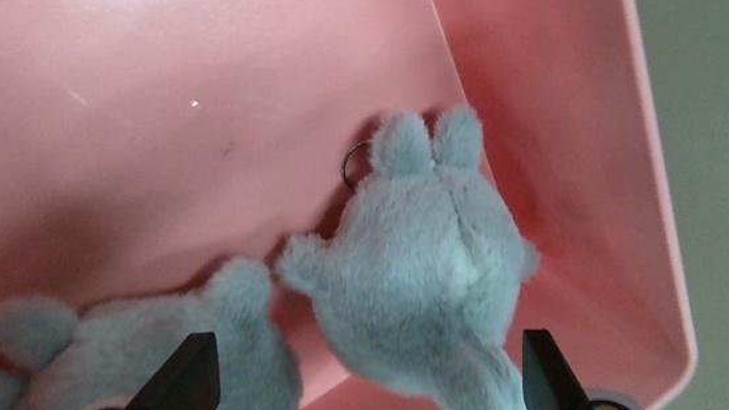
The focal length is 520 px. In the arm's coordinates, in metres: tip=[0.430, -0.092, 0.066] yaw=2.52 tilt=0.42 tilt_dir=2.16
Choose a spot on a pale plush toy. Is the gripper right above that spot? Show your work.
Pale plush toy: pixel (417, 277)
Going straight down, the gripper lands at: (345, 299)
Offset right in the picture ≈ 0.023 m
Offset up in the picture ≈ 0.010 m
Picture right, in the arm's axes = (cos(yaw), sin(yaw)) = (cos(2.52), sin(2.52)) = (-0.813, 0.582)
Picture up, in the arm's axes = (-sin(yaw), cos(yaw)) = (-0.582, -0.813)
Move = offset right × picture right + offset up × picture up = 0.023 × (-0.813, 0.582) + 0.010 × (-0.582, -0.813) = (-0.025, 0.005) m
New position = tip + move = (0.430, -0.092) + (-0.025, 0.005) = (0.405, -0.087) m
Length of the move = √((-0.025)² + 0.005²) = 0.025 m
Lined up (within 0.02 m)? 0.025 ≥ 0.02, so no
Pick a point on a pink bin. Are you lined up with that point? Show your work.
Pink bin: pixel (207, 7)
Going straight down, the gripper lands at: (345, 299)
Offset right in the picture ≈ -0.034 m
Offset up in the picture ≈ 0.104 m
Picture right, in the arm's axes = (cos(yaw), sin(yaw)) = (cos(2.52), sin(2.52)) = (-0.813, 0.582)
Picture up, in the arm's axes = (-sin(yaw), cos(yaw)) = (-0.582, -0.813)
Move = offset right × picture right + offset up × picture up = -0.034 × (-0.813, 0.582) + 0.104 × (-0.582, -0.813) = (-0.033, -0.104) m
New position = tip + move = (0.430, -0.092) + (-0.033, -0.104) = (0.397, -0.196) m
Length of the move = √((-0.033)² + (-0.104)²) = 0.109 m
Lined up (within 0.02 m)? 0.109 ≥ 0.02, so no
